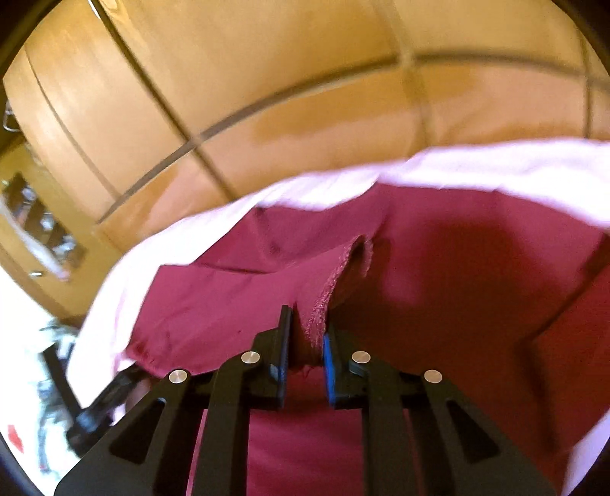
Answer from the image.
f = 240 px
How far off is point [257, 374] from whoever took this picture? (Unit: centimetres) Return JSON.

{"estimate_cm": 7.1}

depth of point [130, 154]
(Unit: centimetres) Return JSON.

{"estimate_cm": 40.0}

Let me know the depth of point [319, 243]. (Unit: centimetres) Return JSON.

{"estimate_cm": 22.2}

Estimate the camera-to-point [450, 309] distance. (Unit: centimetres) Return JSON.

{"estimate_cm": 13.8}

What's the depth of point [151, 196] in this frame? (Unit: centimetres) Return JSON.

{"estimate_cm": 50.1}

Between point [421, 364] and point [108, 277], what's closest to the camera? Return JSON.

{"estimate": "point [421, 364]"}

